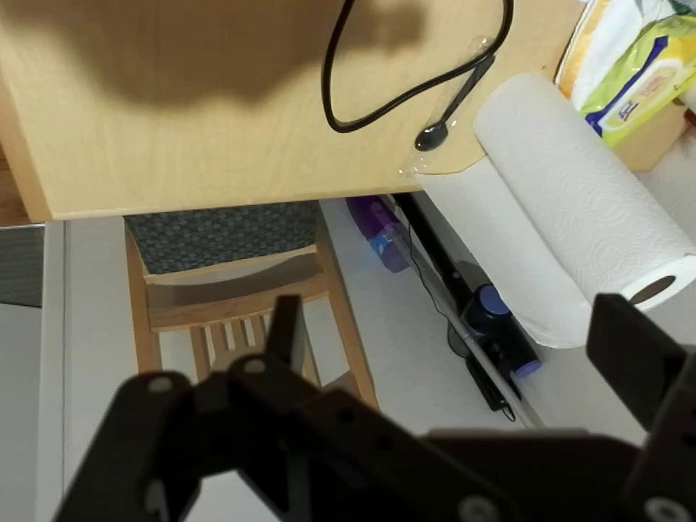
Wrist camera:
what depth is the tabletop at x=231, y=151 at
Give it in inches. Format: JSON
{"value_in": 22.7}
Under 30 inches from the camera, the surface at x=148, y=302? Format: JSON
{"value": false}
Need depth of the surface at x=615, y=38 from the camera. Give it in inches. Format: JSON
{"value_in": 22.6}
